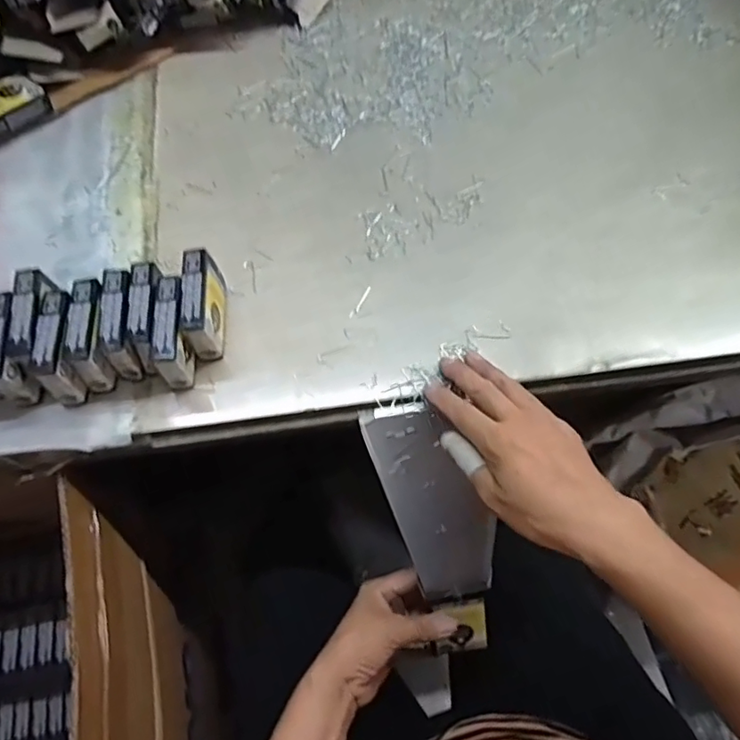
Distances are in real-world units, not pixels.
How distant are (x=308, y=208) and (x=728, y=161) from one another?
0.406m

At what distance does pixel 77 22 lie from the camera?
57.1 cm

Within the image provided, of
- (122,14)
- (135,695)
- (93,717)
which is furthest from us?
(122,14)

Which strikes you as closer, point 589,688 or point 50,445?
point 50,445

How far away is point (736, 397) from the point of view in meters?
0.717

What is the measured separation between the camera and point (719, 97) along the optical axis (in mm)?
562

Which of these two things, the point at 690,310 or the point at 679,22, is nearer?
the point at 690,310

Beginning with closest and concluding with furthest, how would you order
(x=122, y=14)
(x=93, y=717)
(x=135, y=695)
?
(x=93, y=717) < (x=135, y=695) < (x=122, y=14)

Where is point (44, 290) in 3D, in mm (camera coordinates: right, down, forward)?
(-254, -62, 427)

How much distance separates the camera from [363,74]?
23.74 inches

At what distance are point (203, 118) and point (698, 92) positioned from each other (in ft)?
1.656

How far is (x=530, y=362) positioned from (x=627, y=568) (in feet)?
0.565

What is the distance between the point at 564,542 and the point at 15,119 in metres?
0.634

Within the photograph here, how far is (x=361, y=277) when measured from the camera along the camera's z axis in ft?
1.606

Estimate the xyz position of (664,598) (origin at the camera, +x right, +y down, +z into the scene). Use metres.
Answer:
(0.175, 0.136, 0.335)

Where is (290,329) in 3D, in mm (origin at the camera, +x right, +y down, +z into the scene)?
(-68, -35, 471)

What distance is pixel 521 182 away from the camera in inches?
20.92

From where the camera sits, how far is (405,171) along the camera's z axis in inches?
21.24

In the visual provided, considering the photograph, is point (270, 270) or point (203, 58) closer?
point (270, 270)

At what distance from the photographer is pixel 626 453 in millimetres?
773

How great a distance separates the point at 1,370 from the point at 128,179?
0.795ft

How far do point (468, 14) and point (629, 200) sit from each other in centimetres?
29.9

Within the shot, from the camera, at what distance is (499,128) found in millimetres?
562
